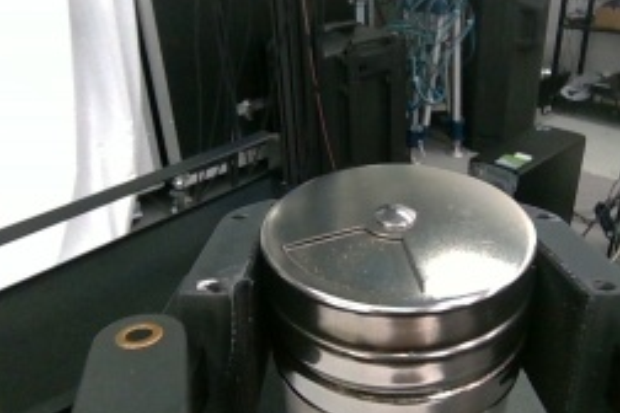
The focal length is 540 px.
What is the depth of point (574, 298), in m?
0.074
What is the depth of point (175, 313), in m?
0.072
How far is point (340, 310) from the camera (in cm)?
6.9
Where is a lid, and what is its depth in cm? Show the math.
Position in the image: (392, 239)
Edge pixels: (262, 239), (535, 239)
Span in pixels = 535 - 262 = 273 px
Actual span ≈ 4.2 cm
Depth = focal length · actual span / span in pixels = 540 · 4.2 / 273 = 8.3 cm
